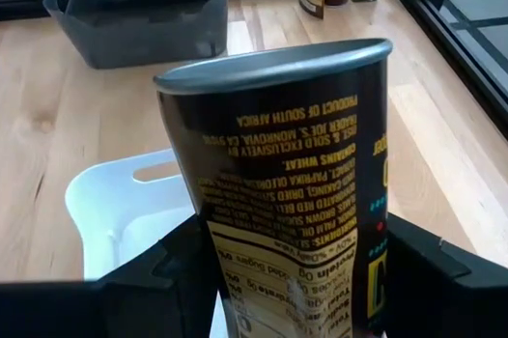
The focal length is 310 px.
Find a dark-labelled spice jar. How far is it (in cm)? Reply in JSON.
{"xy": [276, 164], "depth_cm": 5.5}
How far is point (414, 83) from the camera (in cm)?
37.9
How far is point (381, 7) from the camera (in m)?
0.47
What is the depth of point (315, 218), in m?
0.06
